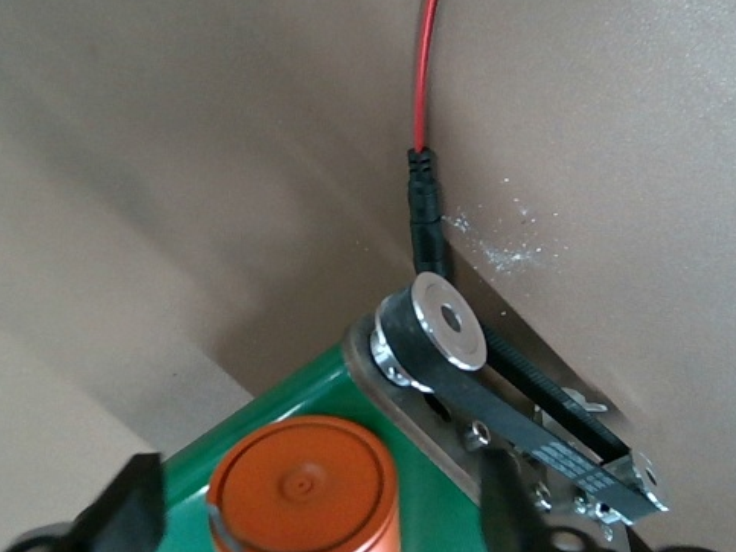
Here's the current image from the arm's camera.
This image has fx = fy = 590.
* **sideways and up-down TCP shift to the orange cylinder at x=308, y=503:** Left by 0.3 cm / down by 0.3 cm.
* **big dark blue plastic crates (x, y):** Not in view.
